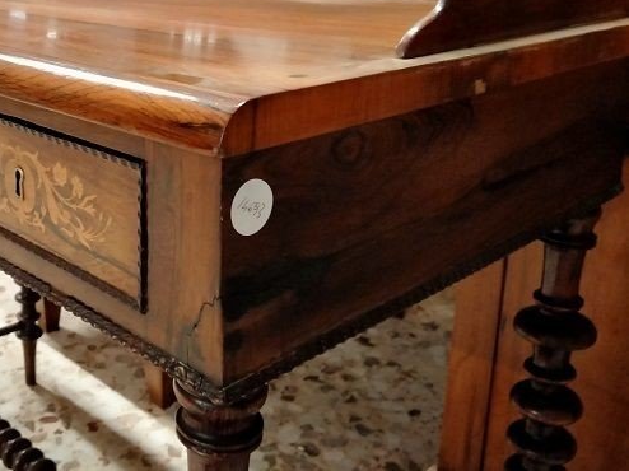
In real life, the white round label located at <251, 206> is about 36 millimetres long.
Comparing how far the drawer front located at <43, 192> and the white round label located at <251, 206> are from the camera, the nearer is the white round label.
